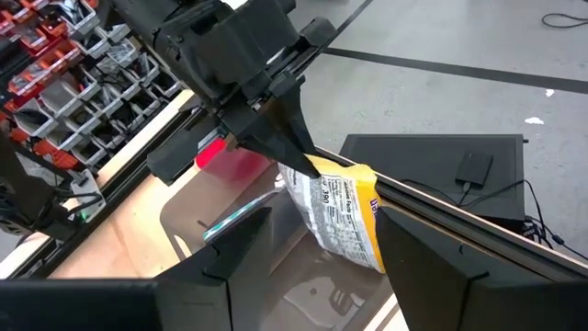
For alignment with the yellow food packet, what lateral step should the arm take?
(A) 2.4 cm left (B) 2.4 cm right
(B) 2.4 cm right
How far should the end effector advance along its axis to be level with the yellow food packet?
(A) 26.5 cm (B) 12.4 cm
(B) 12.4 cm
